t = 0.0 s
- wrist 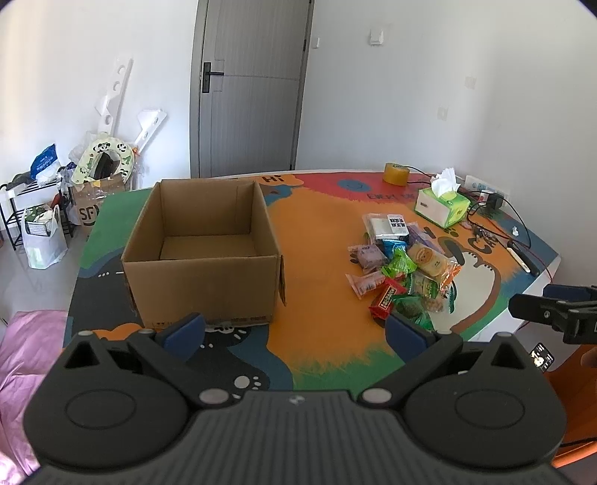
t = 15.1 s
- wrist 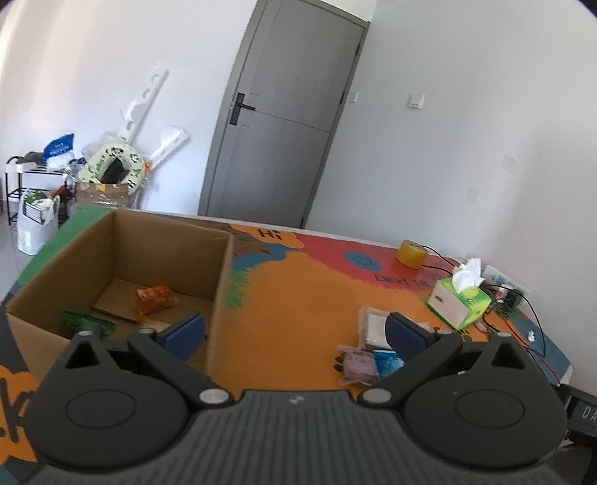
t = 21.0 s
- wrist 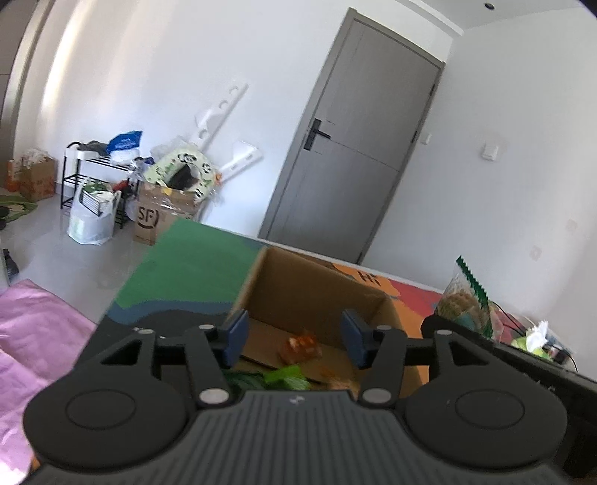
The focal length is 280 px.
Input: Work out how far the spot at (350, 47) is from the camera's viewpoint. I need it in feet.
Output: 5.0
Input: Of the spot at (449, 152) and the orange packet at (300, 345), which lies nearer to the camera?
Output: orange packet at (300, 345)
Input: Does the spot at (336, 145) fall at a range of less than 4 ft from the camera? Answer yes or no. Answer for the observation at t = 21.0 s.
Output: no
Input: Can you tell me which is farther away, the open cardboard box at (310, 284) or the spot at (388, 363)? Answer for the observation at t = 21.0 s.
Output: open cardboard box at (310, 284)
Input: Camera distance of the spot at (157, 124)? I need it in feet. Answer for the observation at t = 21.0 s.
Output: 5.2
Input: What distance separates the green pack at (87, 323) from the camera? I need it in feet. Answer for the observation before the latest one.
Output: 0.6
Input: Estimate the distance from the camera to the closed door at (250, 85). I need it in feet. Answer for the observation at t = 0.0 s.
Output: 5.8
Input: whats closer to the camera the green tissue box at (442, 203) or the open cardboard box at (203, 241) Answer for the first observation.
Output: open cardboard box
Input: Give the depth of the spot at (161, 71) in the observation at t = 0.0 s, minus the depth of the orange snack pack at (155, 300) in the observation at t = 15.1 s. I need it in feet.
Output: 3.7
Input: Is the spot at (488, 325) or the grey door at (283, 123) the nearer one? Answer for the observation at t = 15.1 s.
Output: spot at (488, 325)
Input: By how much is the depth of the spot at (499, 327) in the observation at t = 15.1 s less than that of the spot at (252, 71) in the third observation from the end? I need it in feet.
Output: 3.9
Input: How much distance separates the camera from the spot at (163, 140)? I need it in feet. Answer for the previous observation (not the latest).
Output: 5.2
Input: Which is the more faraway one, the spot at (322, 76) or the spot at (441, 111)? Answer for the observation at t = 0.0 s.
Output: spot at (322, 76)
